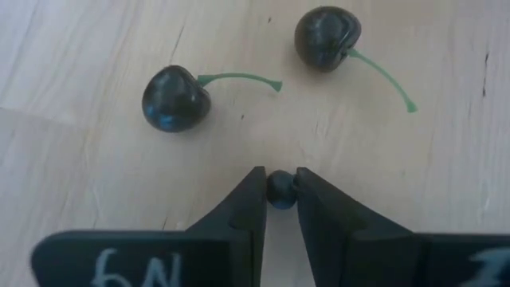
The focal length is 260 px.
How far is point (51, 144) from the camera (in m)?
0.104
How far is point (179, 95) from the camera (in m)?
0.092
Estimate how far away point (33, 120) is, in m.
0.105
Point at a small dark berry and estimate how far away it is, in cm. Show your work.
Location: (280, 189)
Edge pixels: (282, 171), (282, 209)
Span in the image = 209 - 171 = 38 px
Actual span ≈ 1.5 cm
Depth = focal length · actual span / span in the image = 260 · 1.5 / 38 = 10.3 cm
